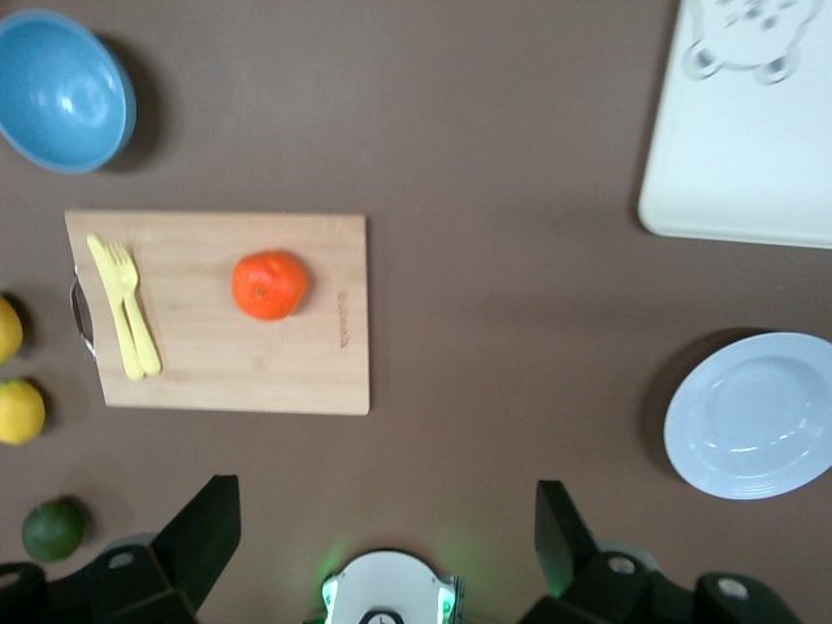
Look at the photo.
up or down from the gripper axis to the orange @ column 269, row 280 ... Up
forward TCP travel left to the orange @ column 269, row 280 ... 34.8 cm
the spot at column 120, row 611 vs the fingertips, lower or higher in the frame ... Lower
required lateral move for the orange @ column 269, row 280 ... Left
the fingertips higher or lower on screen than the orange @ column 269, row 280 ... Lower
